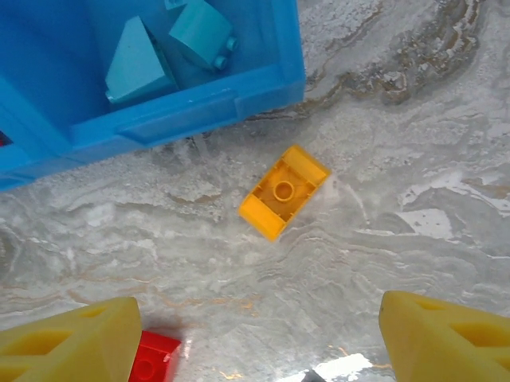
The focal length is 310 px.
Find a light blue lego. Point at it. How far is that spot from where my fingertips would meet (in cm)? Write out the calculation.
Where the fingertips would meet: at (259, 309), depth: about 9.3 cm
Light blue lego: at (139, 76), depth: about 20.2 cm
Ahead = object depth - fingertip depth = 20.2 - 9.3 = 10.9 cm
Right of the fingertips: about -7.7 cm
Down from the fingertips: about -11.1 cm
Distance = sqrt(ahead^2 + right^2 + down^2) = sqrt(10.9^2 + (-7.7)^2 + (-11.1)^2) = 17.4 cm
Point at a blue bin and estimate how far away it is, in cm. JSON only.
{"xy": [59, 119], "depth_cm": 17.4}
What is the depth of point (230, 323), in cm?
21.4
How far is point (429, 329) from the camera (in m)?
0.068
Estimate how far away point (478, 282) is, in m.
0.200
